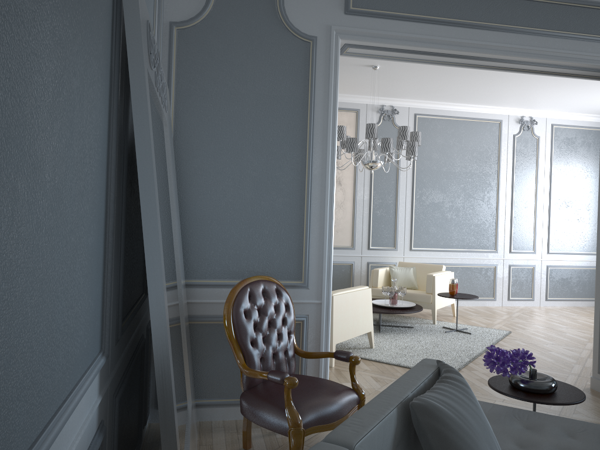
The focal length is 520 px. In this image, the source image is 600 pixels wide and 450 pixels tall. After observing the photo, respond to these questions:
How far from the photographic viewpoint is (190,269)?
285cm

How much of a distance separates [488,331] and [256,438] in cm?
355

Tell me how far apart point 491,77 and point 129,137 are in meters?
4.92

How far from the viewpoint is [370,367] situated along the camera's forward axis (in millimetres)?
4016

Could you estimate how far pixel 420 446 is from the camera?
60.0 inches

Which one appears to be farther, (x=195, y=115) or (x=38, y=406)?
(x=195, y=115)

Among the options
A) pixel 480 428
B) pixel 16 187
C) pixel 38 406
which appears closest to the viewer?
pixel 16 187

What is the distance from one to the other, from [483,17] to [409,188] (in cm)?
389

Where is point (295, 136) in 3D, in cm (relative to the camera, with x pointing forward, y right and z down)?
(296, -3, -45)

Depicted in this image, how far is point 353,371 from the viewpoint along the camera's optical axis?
262cm

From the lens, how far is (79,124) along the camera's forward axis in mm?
1034

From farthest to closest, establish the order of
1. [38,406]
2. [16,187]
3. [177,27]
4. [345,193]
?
[345,193] > [177,27] > [38,406] > [16,187]

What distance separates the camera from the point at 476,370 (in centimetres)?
406

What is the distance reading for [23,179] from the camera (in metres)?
0.72

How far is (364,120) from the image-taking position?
683 centimetres

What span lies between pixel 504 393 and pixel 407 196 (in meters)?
4.78

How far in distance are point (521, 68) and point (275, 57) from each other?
171 centimetres

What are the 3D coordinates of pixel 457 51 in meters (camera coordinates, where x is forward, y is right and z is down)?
(3.16, 0.96, -1.00)

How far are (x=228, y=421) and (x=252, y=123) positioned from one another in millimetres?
1663

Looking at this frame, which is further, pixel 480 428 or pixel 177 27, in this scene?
pixel 177 27

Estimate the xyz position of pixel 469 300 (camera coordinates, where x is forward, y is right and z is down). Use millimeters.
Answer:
(7114, 2315, 1155)

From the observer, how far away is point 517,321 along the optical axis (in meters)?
6.11

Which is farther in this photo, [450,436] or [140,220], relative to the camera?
[140,220]
